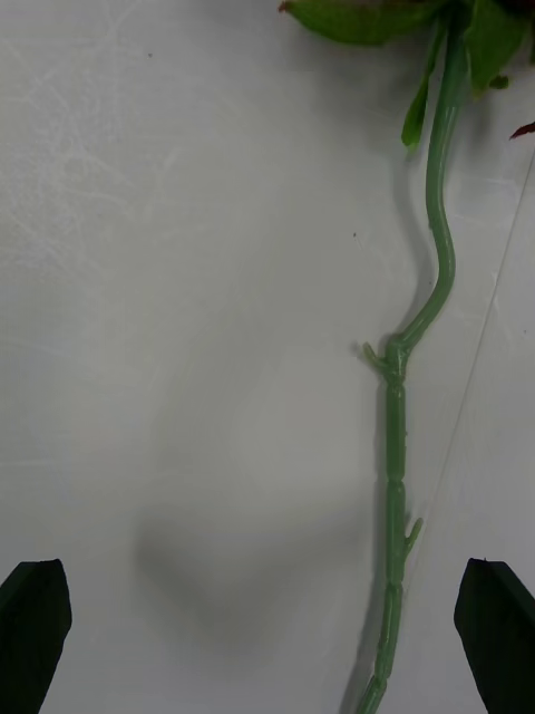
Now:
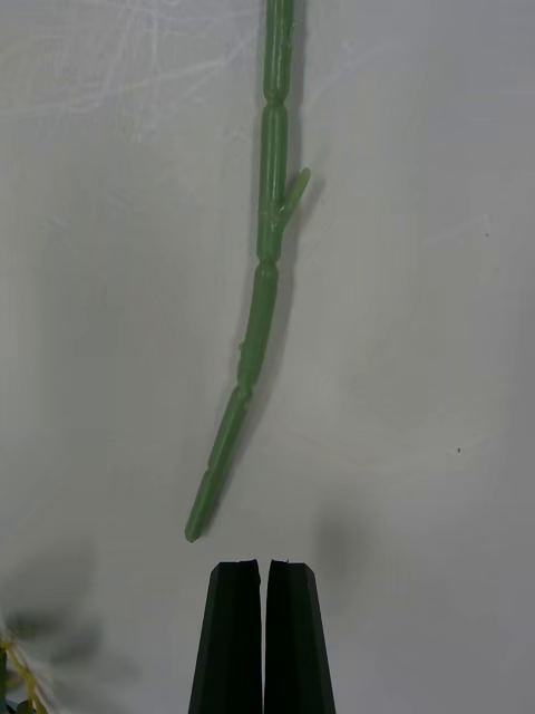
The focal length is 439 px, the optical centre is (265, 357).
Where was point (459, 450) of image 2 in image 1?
out of view
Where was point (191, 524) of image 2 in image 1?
out of view
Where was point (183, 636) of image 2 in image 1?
out of view
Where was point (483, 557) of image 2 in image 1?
out of view
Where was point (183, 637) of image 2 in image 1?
out of view
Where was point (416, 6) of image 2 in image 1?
[193, 451]
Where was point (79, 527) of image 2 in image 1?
out of view
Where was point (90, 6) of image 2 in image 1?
out of view
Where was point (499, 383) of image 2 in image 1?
[257, 679]
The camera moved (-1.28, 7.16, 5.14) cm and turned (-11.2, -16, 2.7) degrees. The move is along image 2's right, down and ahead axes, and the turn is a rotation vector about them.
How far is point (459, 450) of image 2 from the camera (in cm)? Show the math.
Match in image 1: out of view, so can't triangulate
Depth ≈ 11.6 cm
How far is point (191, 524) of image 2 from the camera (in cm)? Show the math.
Match in image 1: out of view, so can't triangulate
Depth ≈ 14.5 cm
